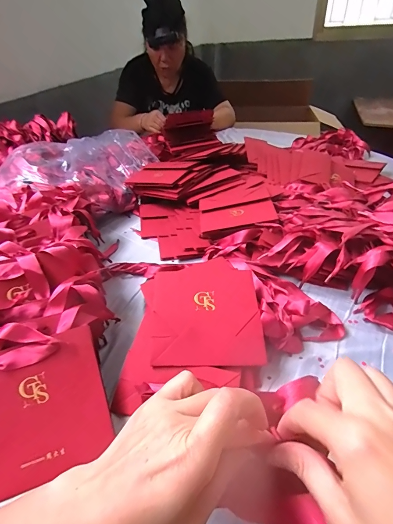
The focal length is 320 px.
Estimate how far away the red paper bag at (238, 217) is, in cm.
59.8
